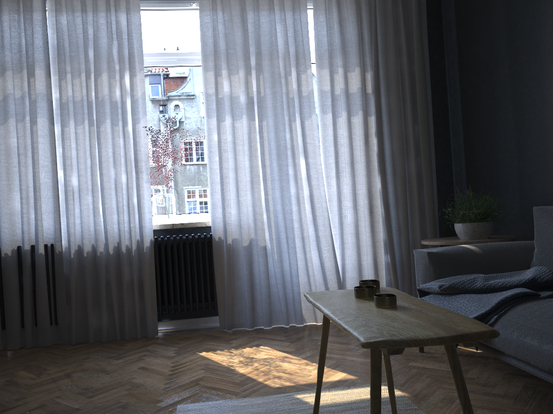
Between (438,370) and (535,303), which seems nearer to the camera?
(535,303)

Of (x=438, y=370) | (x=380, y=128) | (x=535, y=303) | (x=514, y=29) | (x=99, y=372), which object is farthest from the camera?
(x=380, y=128)

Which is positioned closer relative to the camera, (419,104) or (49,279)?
(49,279)

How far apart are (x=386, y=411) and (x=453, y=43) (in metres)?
3.15

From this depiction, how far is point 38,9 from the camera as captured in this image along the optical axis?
3.53 meters

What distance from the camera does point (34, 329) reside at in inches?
137

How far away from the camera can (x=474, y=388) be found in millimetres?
2146

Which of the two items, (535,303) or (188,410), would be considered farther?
(188,410)

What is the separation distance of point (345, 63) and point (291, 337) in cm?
213

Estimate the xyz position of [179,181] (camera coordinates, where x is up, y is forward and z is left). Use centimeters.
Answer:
(27, 399, 81)

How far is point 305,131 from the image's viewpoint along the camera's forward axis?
3683mm

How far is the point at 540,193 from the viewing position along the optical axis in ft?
9.89

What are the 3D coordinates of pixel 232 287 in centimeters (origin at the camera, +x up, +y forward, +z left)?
(-55, 364, 33)

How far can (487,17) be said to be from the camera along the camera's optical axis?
3.46m

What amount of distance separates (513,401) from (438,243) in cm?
122

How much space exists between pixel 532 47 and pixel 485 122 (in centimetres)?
67

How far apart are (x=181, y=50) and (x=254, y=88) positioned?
0.80m

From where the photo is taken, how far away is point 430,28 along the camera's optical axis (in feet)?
13.4

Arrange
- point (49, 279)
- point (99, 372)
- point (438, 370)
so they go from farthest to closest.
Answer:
point (49, 279) → point (99, 372) → point (438, 370)

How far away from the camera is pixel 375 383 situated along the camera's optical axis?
112cm

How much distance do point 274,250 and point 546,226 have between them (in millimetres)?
1841

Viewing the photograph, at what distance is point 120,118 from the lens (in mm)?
3556

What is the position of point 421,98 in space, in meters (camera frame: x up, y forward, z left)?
(0.93, 3.83, -1.16)
